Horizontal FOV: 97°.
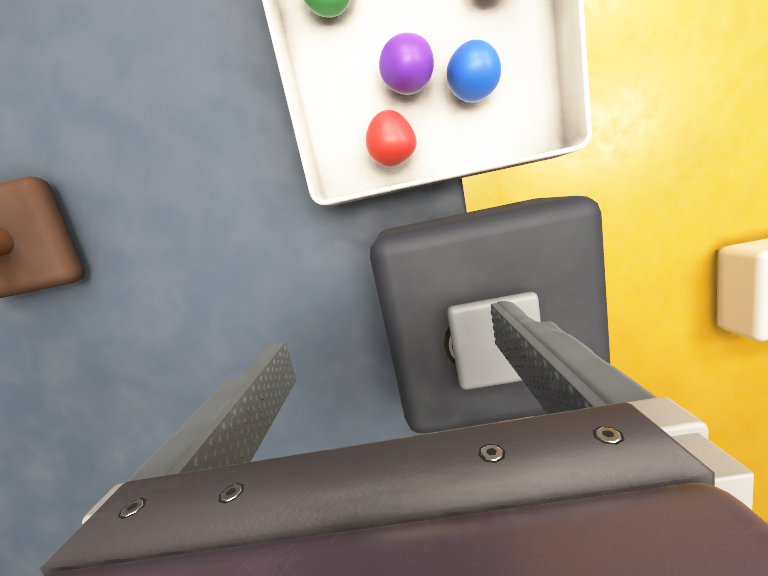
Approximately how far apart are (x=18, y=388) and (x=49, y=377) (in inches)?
1.59

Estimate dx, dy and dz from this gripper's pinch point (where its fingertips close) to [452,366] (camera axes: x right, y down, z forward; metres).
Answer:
(0.047, 0.027, 0.062)

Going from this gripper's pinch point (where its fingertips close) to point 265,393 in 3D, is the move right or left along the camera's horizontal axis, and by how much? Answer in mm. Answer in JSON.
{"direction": "left", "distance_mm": 56}

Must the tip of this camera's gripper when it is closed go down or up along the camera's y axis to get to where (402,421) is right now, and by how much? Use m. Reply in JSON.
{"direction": "down", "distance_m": 0.114}

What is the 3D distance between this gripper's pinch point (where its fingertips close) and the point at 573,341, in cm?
9.1

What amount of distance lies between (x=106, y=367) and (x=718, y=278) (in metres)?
1.659

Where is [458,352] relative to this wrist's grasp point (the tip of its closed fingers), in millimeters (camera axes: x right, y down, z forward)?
(47, 14, 47)

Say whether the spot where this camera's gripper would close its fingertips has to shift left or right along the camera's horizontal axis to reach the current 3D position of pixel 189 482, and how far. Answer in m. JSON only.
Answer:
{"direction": "left", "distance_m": 0.044}

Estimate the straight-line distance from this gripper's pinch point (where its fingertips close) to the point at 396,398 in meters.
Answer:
0.196

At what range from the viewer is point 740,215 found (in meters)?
1.134

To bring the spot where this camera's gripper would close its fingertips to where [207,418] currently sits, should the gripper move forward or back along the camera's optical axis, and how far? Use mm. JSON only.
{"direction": "back", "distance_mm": 65}

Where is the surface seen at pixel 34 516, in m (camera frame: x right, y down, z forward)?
(-0.422, 0.276, 0.409)

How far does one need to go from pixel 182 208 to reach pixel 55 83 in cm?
14.5

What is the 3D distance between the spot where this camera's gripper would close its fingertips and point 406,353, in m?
0.065

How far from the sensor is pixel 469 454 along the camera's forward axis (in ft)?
0.206

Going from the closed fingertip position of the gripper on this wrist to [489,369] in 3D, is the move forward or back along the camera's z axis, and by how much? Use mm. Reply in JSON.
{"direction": "forward", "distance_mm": 48}

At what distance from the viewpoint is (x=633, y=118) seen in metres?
1.076

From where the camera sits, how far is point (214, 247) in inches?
12.87

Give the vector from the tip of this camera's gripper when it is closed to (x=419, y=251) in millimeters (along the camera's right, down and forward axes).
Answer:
(21, -55, 44)

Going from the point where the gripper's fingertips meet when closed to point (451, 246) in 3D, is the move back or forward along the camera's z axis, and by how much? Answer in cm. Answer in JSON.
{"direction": "forward", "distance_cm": 4.3}
